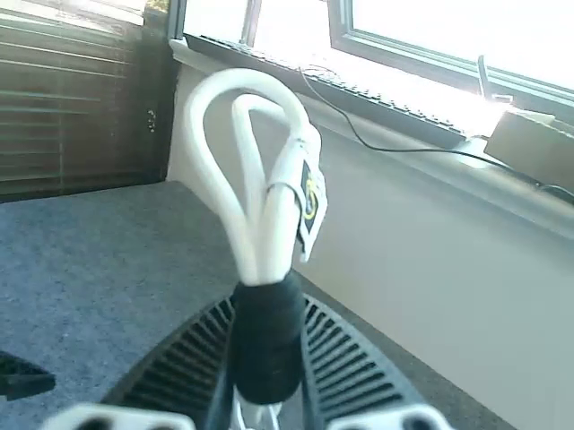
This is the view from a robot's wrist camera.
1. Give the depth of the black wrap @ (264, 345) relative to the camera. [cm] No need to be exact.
10cm
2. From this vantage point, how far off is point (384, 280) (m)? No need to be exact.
0.55m
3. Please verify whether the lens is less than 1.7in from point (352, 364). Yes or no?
no
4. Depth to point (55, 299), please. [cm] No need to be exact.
47cm
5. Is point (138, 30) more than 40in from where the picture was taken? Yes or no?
no
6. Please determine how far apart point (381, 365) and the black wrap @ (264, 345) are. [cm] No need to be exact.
3cm
